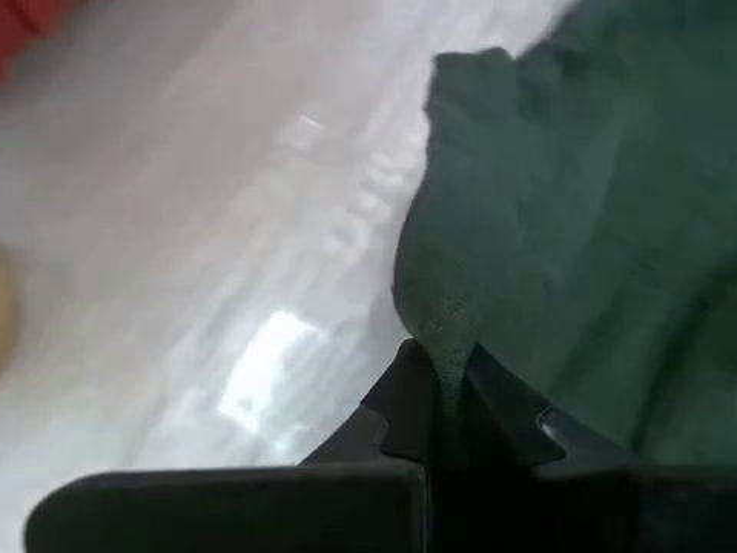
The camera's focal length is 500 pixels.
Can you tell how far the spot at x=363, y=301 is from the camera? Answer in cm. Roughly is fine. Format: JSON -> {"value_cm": 23}
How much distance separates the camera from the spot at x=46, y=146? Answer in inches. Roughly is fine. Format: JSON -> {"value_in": 9}
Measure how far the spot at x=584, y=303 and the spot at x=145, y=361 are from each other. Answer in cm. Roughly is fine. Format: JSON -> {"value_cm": 19}
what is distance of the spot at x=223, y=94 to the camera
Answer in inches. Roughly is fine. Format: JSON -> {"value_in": 10}
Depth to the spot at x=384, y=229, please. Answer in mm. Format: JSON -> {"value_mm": 243}
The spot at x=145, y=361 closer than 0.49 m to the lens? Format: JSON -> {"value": true}
